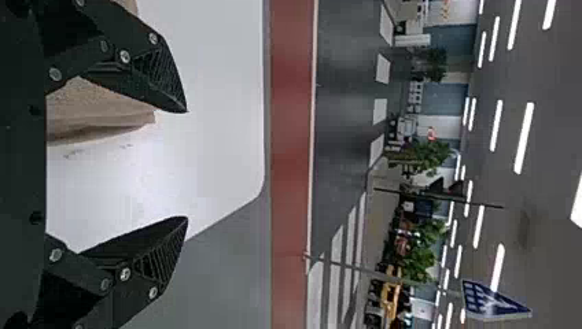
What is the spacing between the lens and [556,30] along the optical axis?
14.855 feet

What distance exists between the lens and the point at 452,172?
39.796ft

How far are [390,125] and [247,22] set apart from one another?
29.785ft

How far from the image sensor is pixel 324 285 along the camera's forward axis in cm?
414.0

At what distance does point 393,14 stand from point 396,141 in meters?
3.587

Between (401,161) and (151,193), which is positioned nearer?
(151,193)

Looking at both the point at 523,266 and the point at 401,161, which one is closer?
the point at 523,266

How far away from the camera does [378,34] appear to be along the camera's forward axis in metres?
5.992

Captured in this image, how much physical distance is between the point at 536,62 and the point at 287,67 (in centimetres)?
511.3

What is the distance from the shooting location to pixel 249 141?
0.498 metres

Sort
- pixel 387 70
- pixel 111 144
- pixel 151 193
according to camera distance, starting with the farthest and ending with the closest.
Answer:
pixel 387 70, pixel 151 193, pixel 111 144

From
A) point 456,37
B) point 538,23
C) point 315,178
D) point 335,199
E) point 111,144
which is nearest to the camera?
point 111,144

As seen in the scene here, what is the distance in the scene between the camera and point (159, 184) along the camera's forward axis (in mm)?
342

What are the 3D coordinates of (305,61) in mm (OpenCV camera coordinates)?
(96, -987, 2871)

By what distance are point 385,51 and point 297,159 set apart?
5.067 metres

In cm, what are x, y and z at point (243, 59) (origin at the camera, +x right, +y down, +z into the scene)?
(-7.8, -15.7, 45.0)

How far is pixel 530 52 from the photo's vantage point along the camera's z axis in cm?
557.7

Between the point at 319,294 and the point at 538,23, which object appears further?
the point at 538,23

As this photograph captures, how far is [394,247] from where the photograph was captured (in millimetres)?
10657

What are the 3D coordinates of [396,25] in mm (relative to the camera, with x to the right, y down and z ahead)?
(2749, -3778, 8105)

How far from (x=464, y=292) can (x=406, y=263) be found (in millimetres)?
7592

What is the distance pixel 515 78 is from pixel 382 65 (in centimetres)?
278.8

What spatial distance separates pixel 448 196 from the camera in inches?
231.95
